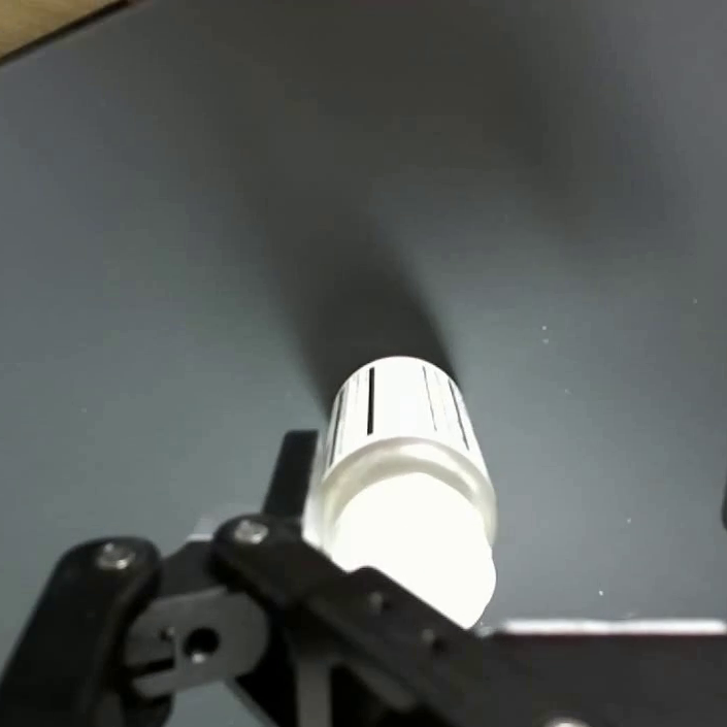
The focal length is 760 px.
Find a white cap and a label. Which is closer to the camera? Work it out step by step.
White cap: at (408, 527), depth ≈ 18.9 cm
Label: at (399, 400), depth ≈ 23.7 cm
Compare the depths: 18.9 < 23.7
Closer to the camera: white cap
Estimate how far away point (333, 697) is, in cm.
9.8
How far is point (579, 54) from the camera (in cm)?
24.8
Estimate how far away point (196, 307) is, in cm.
27.1
